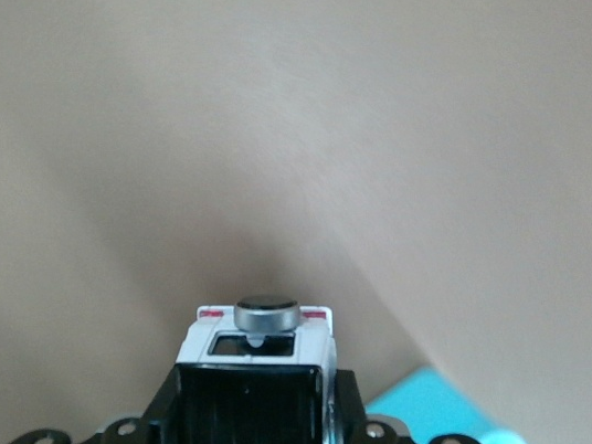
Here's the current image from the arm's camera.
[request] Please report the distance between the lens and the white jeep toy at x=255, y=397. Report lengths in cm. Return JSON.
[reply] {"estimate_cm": 12.1}
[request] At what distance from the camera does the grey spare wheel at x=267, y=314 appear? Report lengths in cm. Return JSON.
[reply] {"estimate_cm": 14.1}
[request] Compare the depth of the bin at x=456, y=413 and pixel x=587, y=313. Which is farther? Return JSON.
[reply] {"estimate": "pixel x=587, y=313"}
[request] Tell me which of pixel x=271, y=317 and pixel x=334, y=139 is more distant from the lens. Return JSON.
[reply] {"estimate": "pixel x=334, y=139"}
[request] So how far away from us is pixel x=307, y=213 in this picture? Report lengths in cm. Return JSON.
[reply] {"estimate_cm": 28.7}
